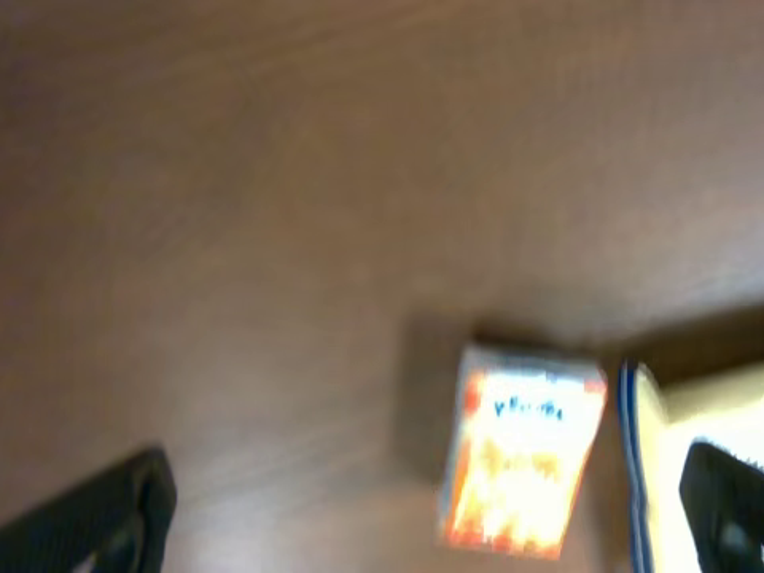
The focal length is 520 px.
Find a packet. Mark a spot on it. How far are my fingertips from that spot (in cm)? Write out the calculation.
Where the fingertips would meet: pixel (425, 471), depth ≈ 9.5 cm
Packet: pixel (530, 400), depth ≈ 18.6 cm
Forward = object depth - fingertip depth = 18.6 - 9.5 = 9.1 cm
Right of the fingertips ≈ 3.7 cm
Down from the fingertips ≈ 0.7 cm
Straight-line distance = sqrt(forward^2 + right^2 + down^2) = sqrt(9.1^2 + 3.7^2 + 0.7^2) = 9.8 cm
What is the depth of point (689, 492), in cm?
9.2
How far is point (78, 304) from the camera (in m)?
0.210
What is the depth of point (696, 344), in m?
0.215
